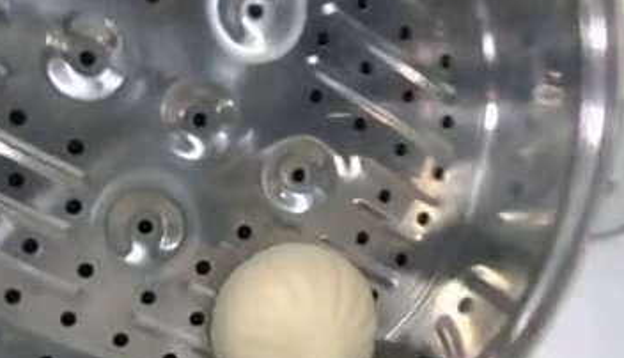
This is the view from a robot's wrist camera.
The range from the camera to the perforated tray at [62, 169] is 23.7 cm.
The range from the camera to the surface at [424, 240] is 28.8 cm.
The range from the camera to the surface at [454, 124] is 28.8 cm.
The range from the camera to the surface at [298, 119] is 26.5 cm.
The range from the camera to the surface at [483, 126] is 28.9 cm.
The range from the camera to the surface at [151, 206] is 24.9 cm.
